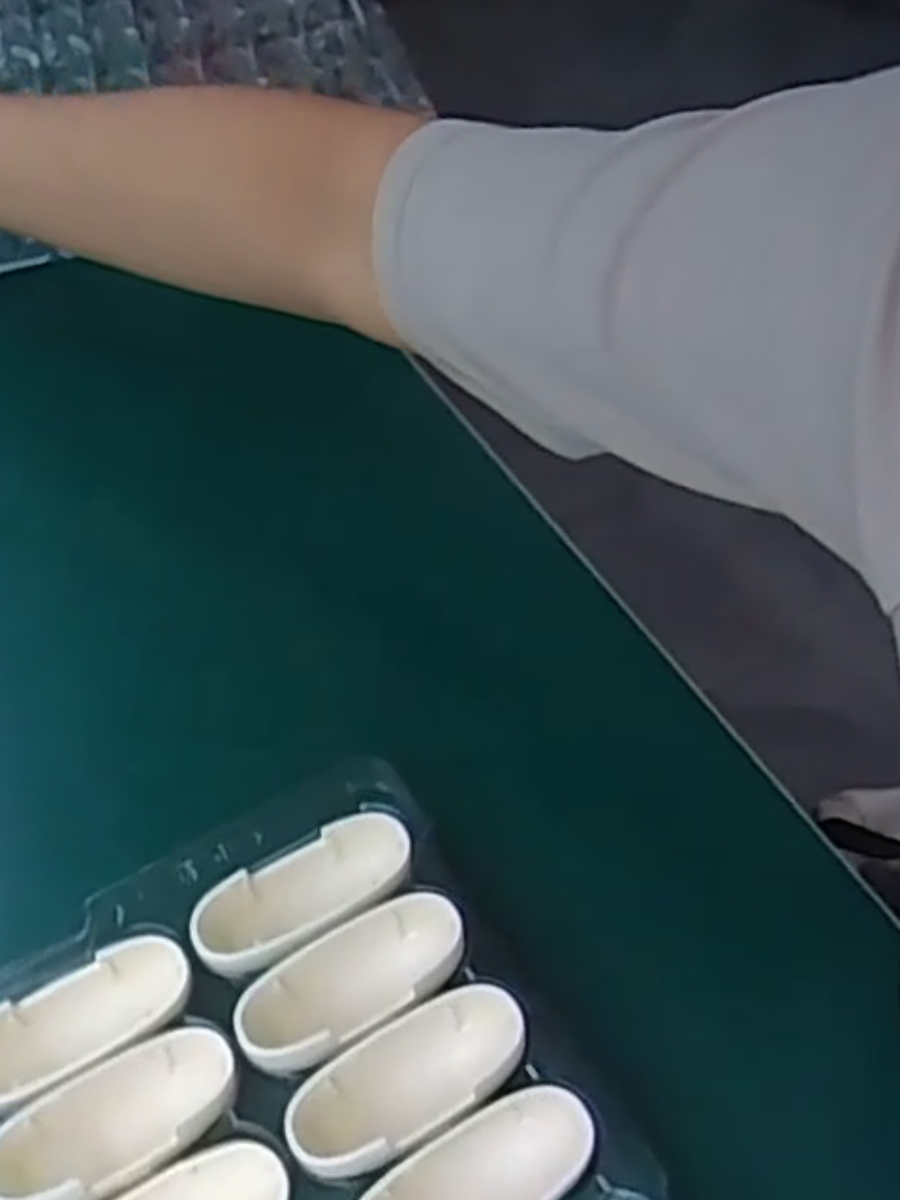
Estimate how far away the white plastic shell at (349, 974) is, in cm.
33.1
